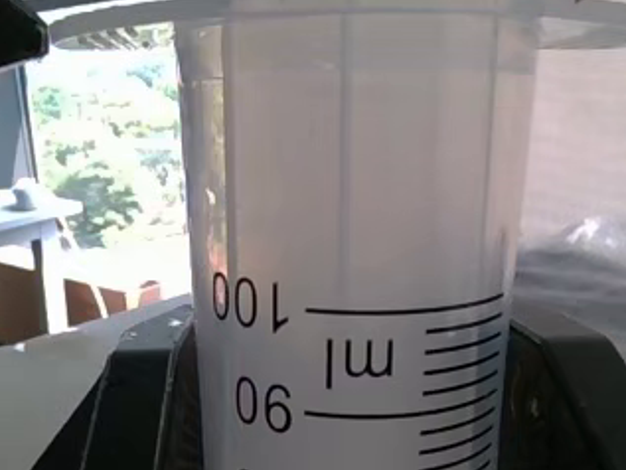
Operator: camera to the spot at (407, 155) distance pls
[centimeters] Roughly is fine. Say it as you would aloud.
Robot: Seven centimetres.
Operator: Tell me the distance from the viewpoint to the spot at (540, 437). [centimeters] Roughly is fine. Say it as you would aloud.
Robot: Eight centimetres.
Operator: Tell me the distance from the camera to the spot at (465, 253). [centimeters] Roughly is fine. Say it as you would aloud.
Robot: Seven centimetres.
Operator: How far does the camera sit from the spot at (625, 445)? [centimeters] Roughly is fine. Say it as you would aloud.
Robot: Seven centimetres.
